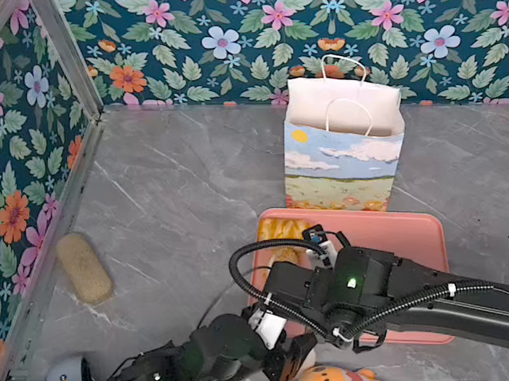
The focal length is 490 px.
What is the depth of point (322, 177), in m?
0.94
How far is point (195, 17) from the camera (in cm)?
107.0
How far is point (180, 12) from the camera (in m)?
1.06
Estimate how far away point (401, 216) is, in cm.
102.2
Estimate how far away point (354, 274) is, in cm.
50.0
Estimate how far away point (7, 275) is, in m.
0.94
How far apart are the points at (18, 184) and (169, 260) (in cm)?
33.9
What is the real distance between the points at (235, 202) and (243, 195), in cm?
2.3
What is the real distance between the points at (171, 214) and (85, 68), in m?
0.43
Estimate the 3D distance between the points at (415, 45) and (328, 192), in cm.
41.9
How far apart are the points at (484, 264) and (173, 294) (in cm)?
61.0
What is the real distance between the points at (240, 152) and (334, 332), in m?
0.71
